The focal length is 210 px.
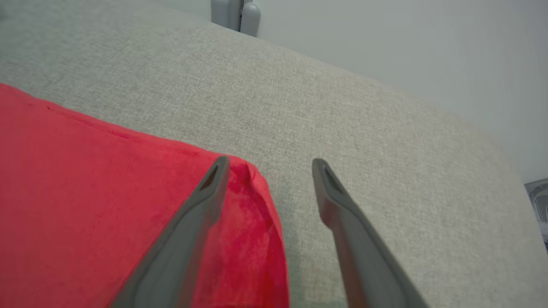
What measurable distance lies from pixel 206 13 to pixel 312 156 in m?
0.46

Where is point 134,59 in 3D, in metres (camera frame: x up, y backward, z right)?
(0.073, -0.161, -0.109)

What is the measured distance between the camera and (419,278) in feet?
0.44

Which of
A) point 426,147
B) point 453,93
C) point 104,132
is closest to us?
point 104,132

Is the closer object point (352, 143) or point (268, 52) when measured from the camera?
point (352, 143)

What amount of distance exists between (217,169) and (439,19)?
1.593ft

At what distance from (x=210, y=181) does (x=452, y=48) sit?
529 mm

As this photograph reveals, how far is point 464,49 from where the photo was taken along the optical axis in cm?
38.6

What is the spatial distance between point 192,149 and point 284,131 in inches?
2.70

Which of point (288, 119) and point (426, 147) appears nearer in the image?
point (288, 119)

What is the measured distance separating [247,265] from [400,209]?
0.389 ft

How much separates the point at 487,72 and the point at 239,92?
0.54 metres

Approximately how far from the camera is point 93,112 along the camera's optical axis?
132 mm

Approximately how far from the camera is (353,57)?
0.47 metres

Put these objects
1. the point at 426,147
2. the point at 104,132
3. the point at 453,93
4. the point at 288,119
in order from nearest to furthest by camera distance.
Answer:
the point at 104,132 < the point at 288,119 < the point at 426,147 < the point at 453,93

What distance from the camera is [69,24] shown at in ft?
0.54

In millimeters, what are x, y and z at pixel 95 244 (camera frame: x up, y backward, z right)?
(-46, -99, -87)

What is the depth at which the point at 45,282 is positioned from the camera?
0.290 ft

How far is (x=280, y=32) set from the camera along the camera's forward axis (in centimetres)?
46.4

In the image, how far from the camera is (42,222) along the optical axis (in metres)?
0.10

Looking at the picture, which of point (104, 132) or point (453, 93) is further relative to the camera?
point (453, 93)

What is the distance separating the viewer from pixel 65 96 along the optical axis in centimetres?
13.3

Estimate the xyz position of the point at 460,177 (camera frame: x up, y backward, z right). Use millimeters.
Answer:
(-24, -186, 173)
